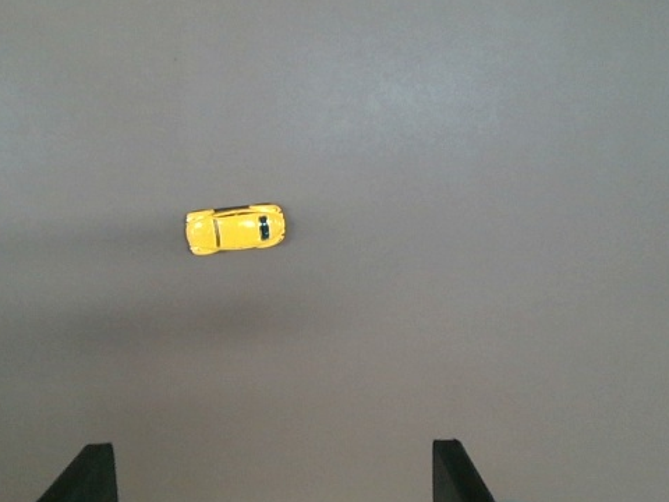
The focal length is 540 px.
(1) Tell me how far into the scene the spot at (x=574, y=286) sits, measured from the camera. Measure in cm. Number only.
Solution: 61.2
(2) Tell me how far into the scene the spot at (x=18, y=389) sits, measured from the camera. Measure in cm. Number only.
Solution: 61.3
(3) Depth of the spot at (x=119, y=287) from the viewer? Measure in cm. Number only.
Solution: 59.5
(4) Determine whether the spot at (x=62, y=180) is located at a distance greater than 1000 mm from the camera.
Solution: no
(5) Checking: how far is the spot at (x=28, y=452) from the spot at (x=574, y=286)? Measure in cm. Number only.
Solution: 66.9
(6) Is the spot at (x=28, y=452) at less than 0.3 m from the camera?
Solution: no
